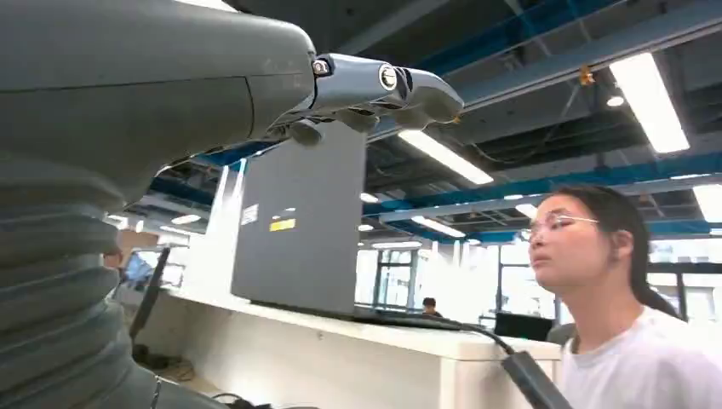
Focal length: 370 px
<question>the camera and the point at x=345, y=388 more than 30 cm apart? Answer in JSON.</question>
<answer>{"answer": true}</answer>
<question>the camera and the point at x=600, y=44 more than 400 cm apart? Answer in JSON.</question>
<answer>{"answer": false}</answer>
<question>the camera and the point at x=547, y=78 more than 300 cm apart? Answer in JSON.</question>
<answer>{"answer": false}</answer>
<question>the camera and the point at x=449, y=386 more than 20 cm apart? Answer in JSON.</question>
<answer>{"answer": true}</answer>
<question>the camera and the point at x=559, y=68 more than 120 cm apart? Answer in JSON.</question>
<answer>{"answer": true}</answer>
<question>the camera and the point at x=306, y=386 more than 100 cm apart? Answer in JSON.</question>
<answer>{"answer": false}</answer>
